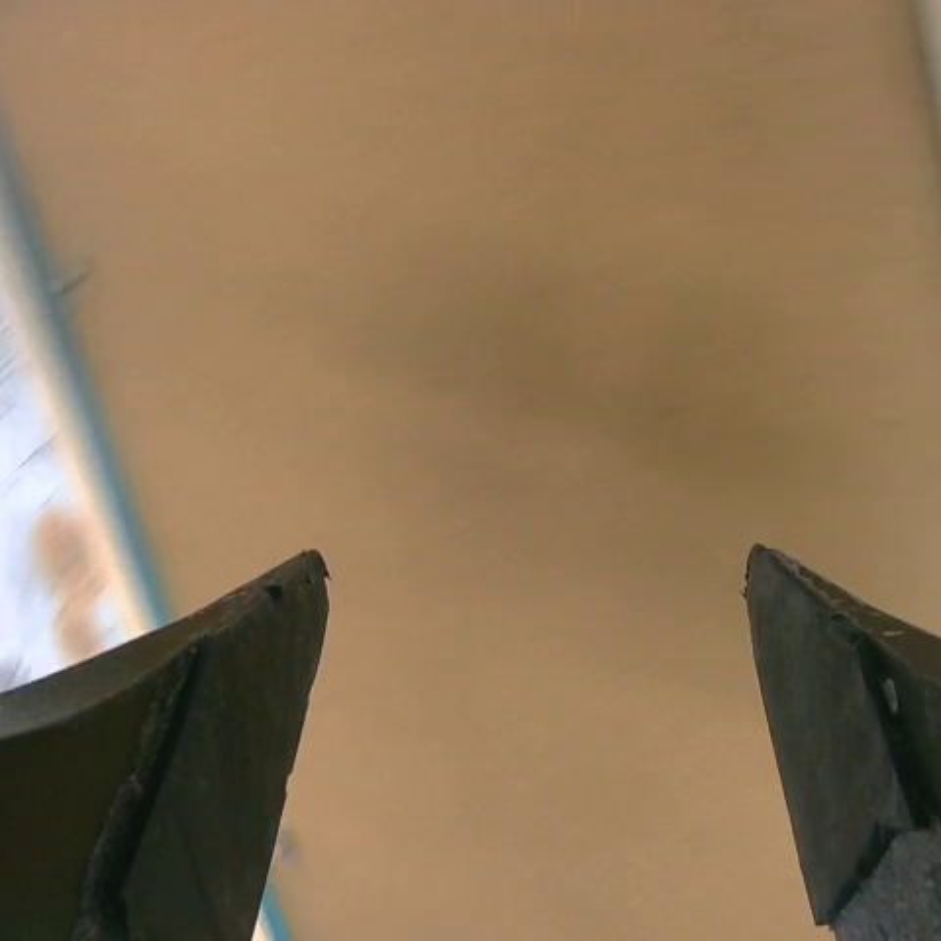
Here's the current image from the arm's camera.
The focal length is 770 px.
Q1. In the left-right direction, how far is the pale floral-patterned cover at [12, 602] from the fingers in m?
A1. Left 0.253 m

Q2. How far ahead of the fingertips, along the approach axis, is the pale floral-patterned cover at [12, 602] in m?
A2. Around 0.108 m

